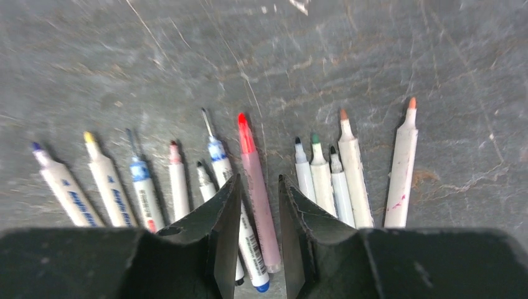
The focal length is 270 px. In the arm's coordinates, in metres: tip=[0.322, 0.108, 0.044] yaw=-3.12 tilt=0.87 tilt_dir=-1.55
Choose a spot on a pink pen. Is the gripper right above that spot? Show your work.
Pink pen: at (249, 154)
Going straight down, the gripper lands at: (260, 175)
Gap right in the image ≈ -0.007 m
Gap up in the image ≈ 0.014 m
Image right, in the arm's axes = (cos(yaw), sin(yaw)) = (cos(-3.12), sin(-3.12)) = (-1.000, -0.022)
Image up, in the arm's axes = (-sin(yaw), cos(yaw)) = (0.022, -1.000)
Move = gap right · image right + gap up · image up = -0.007 · (-1.000, -0.022) + 0.014 · (0.022, -1.000) = (0.007, -0.014) m
Goal = tip + move = (0.322, 0.108) + (0.007, -0.014) = (0.329, 0.094) m
Length of the move = √(0.007² + (-0.014)²) = 0.016 m
Lined up (within 0.02 m)? 0.016 < 0.02, so yes
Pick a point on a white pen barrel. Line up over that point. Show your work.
White pen barrel: at (305, 180)
Going straight down, the gripper lands at: (260, 175)
Gap right in the image ≈ 0.030 m
Gap up in the image ≈ -0.003 m
Image right, in the arm's axes = (cos(yaw), sin(yaw)) = (cos(-3.12), sin(-3.12)) = (-1.000, -0.022)
Image up, in the arm's axes = (-sin(yaw), cos(yaw)) = (0.022, -1.000)
Move = gap right · image right + gap up · image up = 0.030 · (-1.000, -0.022) + (-0.003) · (0.022, -1.000) = (-0.030, 0.002) m
Goal = tip + move = (0.322, 0.108) + (-0.030, 0.002) = (0.292, 0.110) m
Length of the move = √((-0.030)² + 0.002²) = 0.030 m
Lined up before the move (within 0.02 m)? 0.030 ≥ 0.02, so no
